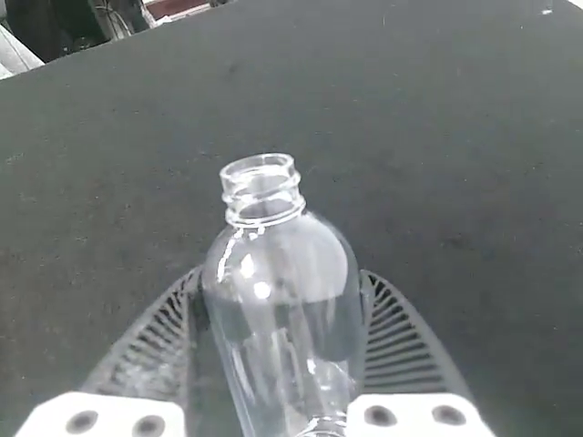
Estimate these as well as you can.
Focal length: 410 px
[request] Check whether the spot at pixel 75,155 lies at a greater depth than the spot at pixel 168,255.
[reply] yes
[request] how far is it the spot at pixel 168,255 to the spot at pixel 349,211
In centimetres, please. A rough figure will do.
[reply] about 12 cm
[request] Between the spot at pixel 189,259 and the spot at pixel 82,103, how much farther out is the latter? In centimetres, please. A rough figure will do.
[reply] about 8 cm
[request] Going by depth from the camera, is the spot at pixel 448,98 the nearer one relative to the spot at pixel 488,370?
[reply] no
[request] Tell me how far it is between the spot at pixel 82,103 and the spot at pixel 448,98. In centimetres, please. A rough figure will do.
[reply] about 29 cm
[request] From this vantage point, how far off is the spot at pixel 349,211? In centimetres, please. A rough figure will do.
[reply] about 27 cm
